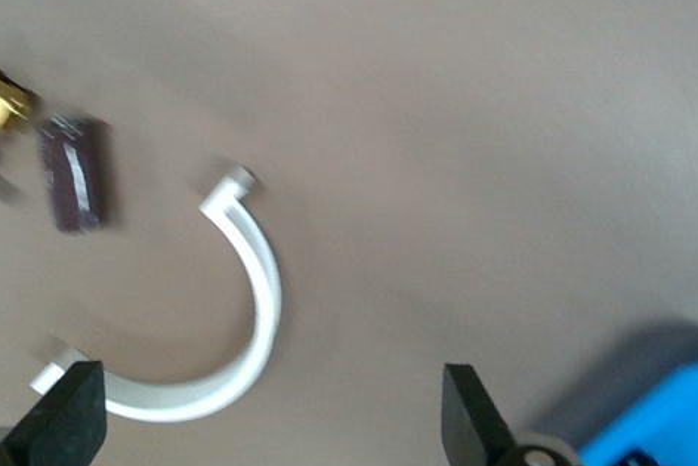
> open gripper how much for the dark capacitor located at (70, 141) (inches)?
1.2 inches.
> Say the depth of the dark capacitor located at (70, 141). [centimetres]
31.1 centimetres.
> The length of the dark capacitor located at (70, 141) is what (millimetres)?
64 millimetres.
